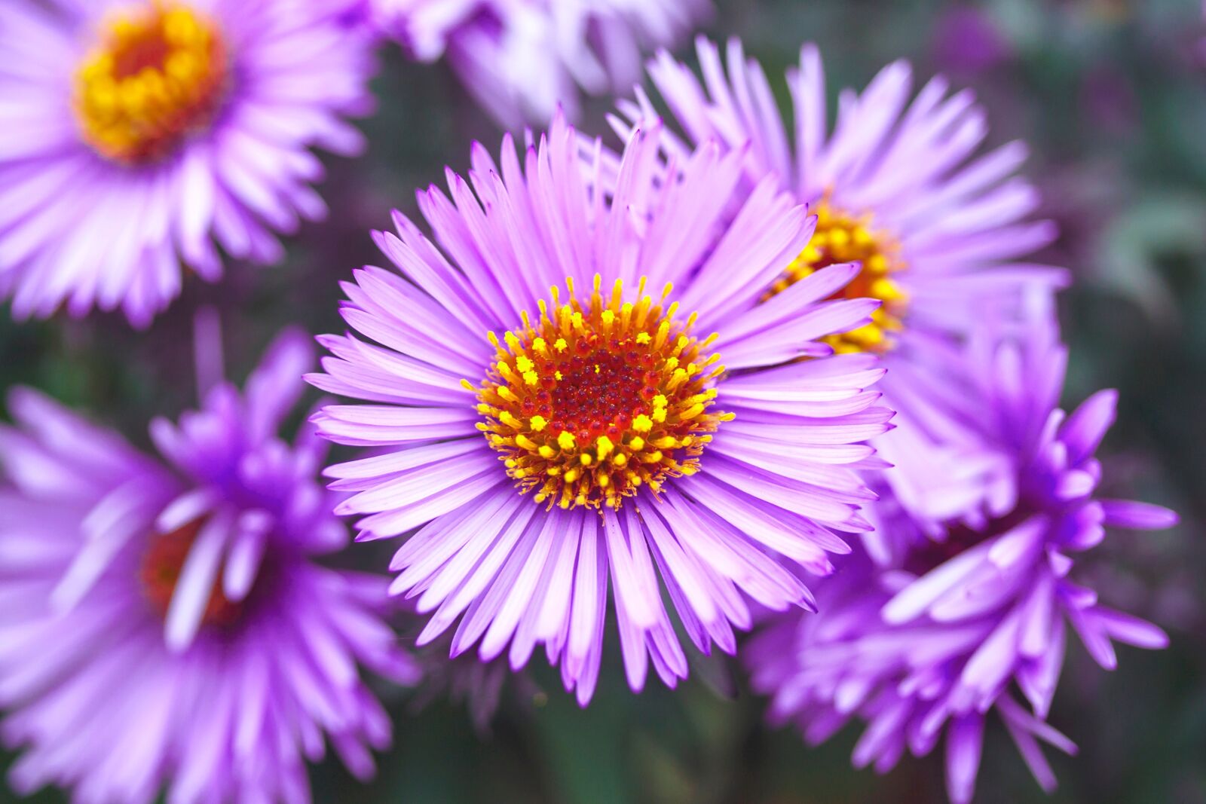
**Question:** Guess how far the blurred flower in background seen at (886, 230) is from the lens. In centimetres, please. Digits only.
**Answer:** 9.3

**Question:** Checking: how far is the yellow ring of florets seen at (600, 397) from my camera right now? In centimetres, please. Digits only.
**Answer:** 8.4

**Question:** For the spot at pixel (549, 585) and the spot at pixel (280, 629), whose distance to the camera is larger?
**Answer:** spot at pixel (280, 629)

**Question:** Check whether the distance from the camera to the spot at pixel (632, 592) is below 13cm.
**Answer:** Yes

**Question:** Does the spot at pixel (1030, 423) sit beyond the 5cm mark from the camera?
**Answer:** Yes

